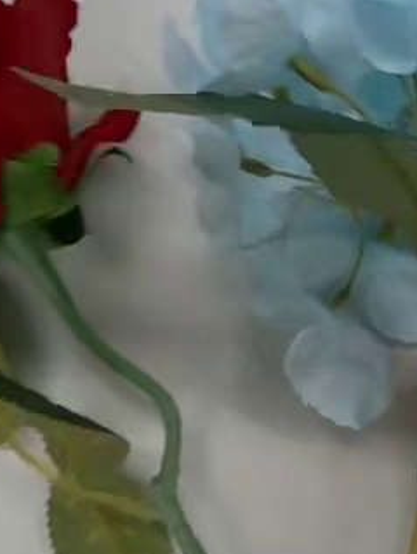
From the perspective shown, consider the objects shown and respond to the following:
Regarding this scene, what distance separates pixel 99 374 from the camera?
0.21m

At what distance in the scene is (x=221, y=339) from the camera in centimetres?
21.5

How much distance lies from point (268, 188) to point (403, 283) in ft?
0.17

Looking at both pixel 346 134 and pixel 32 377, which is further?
pixel 32 377

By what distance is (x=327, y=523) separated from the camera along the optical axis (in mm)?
204

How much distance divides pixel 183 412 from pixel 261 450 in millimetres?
27

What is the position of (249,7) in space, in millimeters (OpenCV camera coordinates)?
(9, -58, 158)

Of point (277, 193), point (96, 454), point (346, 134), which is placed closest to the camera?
point (346, 134)

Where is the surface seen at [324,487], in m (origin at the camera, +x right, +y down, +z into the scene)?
(0.036, 0.066, 0.207)

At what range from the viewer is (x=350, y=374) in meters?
0.20

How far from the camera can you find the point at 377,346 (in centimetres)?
21.5

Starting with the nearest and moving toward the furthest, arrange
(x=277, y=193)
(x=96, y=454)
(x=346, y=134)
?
(x=346, y=134), (x=96, y=454), (x=277, y=193)

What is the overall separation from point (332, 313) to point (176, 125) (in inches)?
3.07

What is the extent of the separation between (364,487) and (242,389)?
0.05 meters

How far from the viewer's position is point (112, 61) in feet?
0.76

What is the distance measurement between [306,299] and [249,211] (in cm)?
3.4

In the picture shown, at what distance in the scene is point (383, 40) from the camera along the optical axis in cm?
15.6

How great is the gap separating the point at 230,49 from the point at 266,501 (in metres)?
0.13

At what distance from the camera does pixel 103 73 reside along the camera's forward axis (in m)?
0.23

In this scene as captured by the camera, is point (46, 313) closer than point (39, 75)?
No

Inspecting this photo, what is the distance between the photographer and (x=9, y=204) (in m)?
0.17

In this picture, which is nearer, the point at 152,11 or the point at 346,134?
the point at 346,134

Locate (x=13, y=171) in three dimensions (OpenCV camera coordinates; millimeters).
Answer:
(-43, -23, 160)
